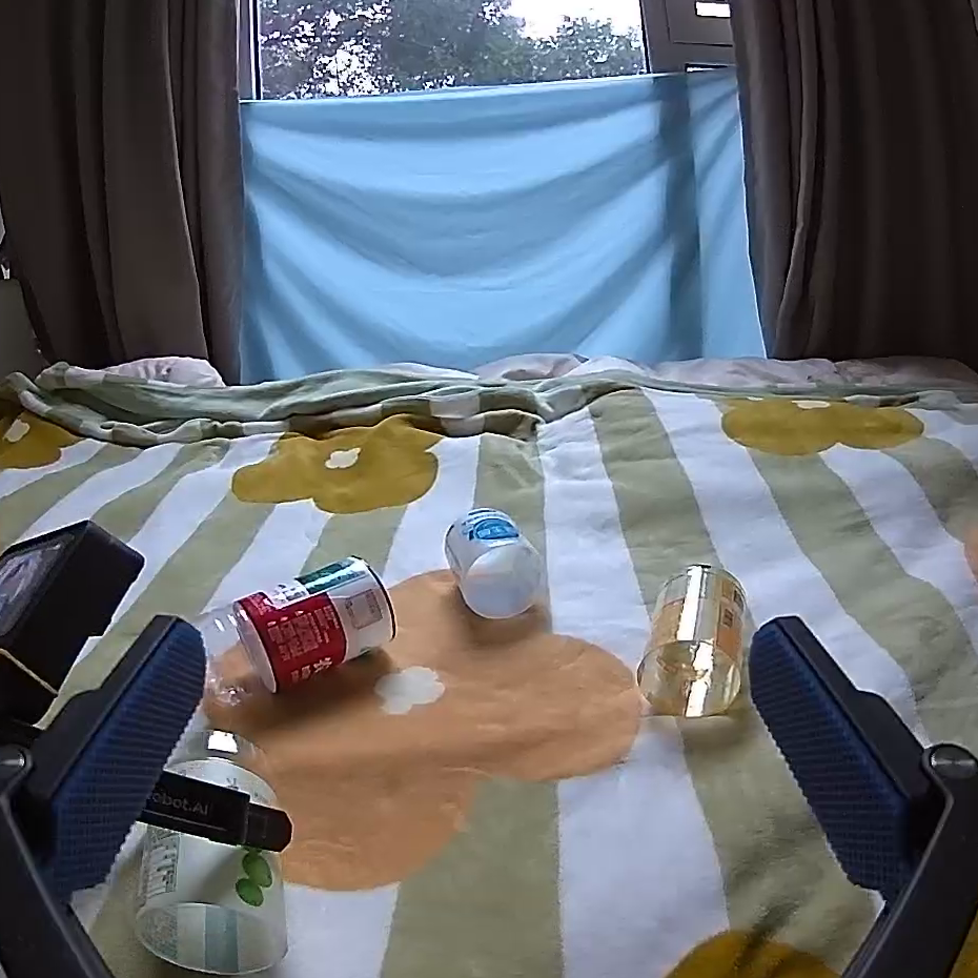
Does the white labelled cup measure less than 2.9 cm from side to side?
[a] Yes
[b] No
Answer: b
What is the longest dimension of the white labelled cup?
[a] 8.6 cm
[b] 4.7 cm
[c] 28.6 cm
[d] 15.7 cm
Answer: a
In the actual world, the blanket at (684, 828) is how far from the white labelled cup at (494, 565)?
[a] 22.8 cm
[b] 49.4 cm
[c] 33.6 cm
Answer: a
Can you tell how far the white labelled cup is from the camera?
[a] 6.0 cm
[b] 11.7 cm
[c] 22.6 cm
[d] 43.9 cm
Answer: d
